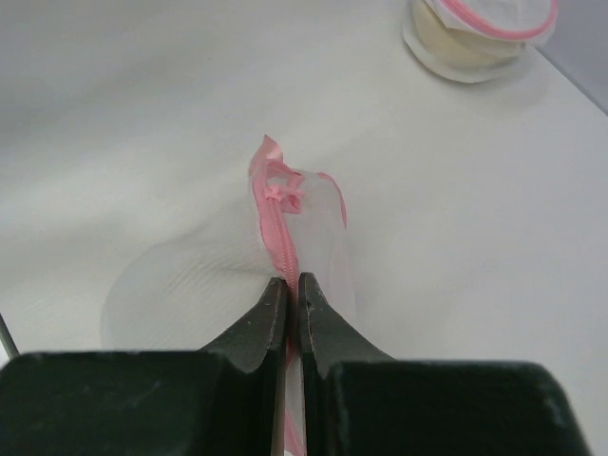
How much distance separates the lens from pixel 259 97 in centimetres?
43.0

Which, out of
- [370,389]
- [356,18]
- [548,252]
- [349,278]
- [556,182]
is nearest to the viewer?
[370,389]

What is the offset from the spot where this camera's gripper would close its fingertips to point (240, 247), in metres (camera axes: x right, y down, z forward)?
(-0.057, -0.004, 0.210)

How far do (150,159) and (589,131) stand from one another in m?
0.536

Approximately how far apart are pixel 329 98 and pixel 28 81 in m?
0.333

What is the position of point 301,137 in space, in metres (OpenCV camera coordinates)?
(-0.003, -0.105, 0.417)

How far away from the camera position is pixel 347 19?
19.29 inches

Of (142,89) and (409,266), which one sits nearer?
(409,266)

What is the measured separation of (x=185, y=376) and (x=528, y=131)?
53.4cm

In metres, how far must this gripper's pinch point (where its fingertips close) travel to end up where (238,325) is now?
0.056

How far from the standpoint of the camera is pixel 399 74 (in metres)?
0.466

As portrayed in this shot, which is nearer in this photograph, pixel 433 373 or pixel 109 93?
pixel 433 373

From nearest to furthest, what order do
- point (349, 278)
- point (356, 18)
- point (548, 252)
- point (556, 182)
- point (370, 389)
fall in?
point (370, 389) → point (349, 278) → point (548, 252) → point (556, 182) → point (356, 18)

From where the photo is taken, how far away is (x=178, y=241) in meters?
0.358

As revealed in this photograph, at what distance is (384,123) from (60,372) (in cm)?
44.3

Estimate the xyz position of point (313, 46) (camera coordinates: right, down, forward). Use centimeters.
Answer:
(1.1, -23.3, 46.6)

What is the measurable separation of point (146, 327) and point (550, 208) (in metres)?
0.446

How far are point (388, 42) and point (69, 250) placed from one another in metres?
0.445

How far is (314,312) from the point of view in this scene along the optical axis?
0.104 meters

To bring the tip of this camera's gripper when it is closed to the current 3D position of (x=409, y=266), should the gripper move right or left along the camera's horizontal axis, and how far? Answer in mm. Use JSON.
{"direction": "right", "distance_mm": 111}

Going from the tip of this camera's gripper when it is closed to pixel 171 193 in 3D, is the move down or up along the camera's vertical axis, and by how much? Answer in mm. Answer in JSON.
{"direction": "up", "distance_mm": 58}

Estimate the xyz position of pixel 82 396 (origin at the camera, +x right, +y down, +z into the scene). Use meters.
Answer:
(-0.019, 0.014, 0.032)

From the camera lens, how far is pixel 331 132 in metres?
0.423

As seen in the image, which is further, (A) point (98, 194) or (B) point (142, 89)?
(B) point (142, 89)

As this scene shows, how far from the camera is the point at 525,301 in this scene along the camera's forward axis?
14.91 inches

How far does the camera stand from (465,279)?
379 mm

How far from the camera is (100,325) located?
0.325 meters
